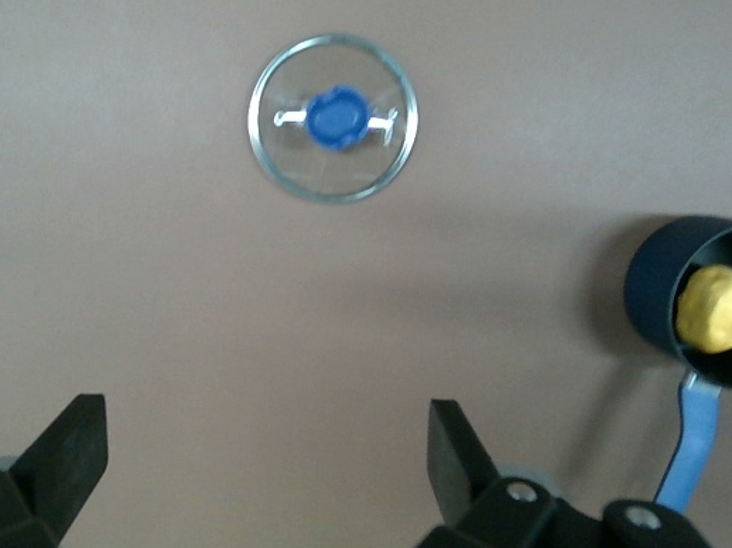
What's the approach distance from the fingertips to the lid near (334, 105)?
Roughly 36.9 cm.
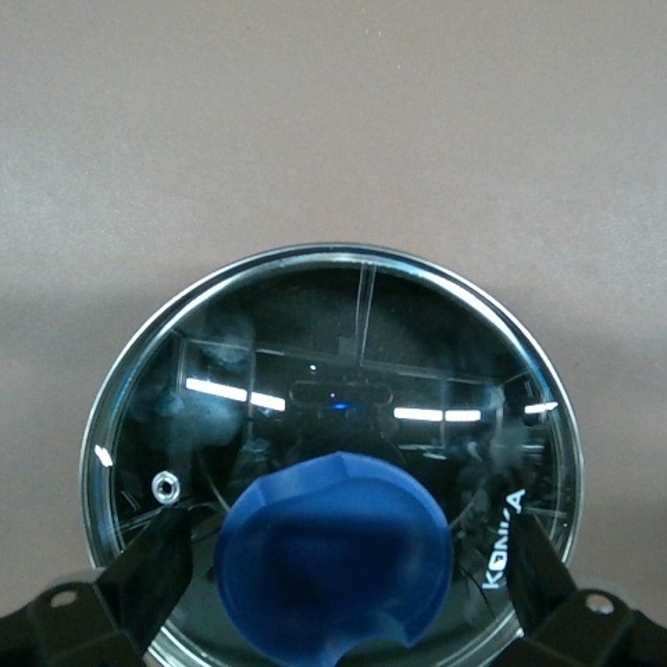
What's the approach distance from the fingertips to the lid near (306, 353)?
Roughly 2.7 cm.
